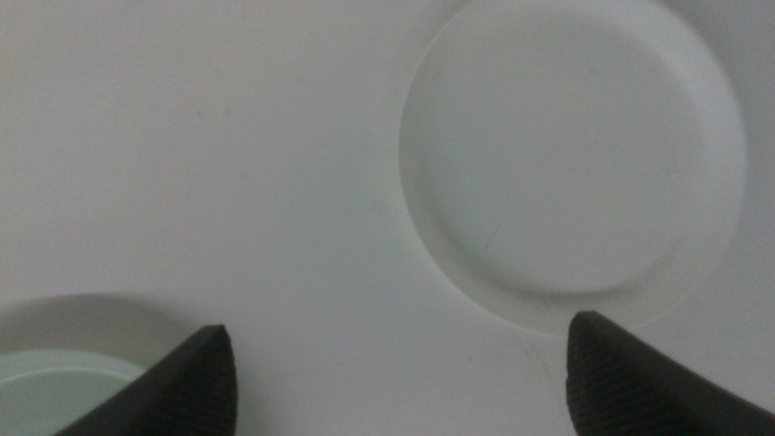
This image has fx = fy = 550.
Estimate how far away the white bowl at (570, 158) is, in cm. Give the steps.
True span: about 19.1 cm
Opposite edges: (399, 168), (745, 168)
Apparent span = 745 - 399 = 346 px
Depth = focal length * true span / apparent span = 550 * 19.1 / 346 = 30.4 cm
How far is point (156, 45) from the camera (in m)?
0.274
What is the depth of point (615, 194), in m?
0.295
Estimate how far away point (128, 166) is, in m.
0.269
